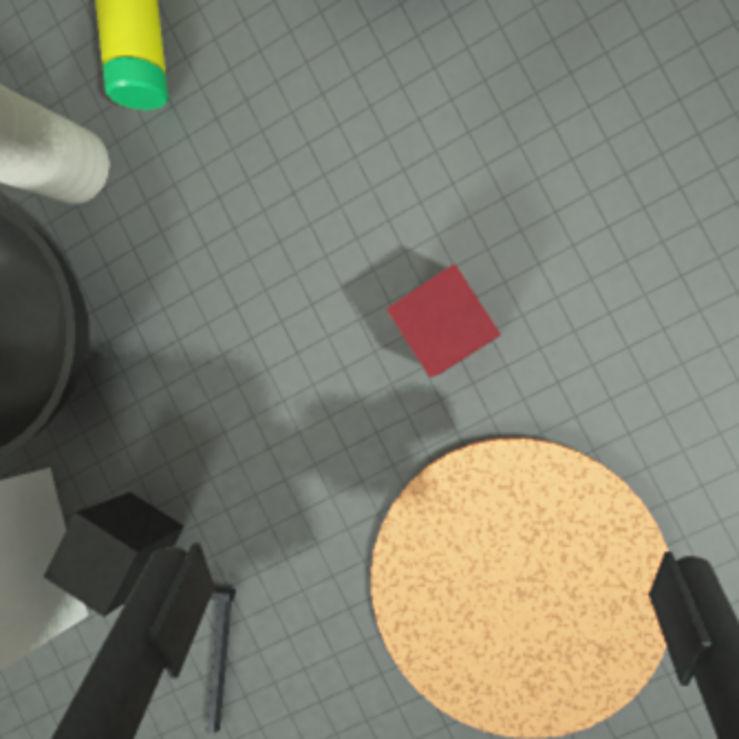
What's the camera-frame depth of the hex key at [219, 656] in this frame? approx. 0.199 metres
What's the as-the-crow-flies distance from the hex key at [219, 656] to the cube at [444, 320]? approx. 0.145 metres
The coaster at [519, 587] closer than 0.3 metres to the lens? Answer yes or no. yes
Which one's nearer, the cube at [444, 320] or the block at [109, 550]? the cube
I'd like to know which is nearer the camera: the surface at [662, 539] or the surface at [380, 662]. the surface at [662, 539]
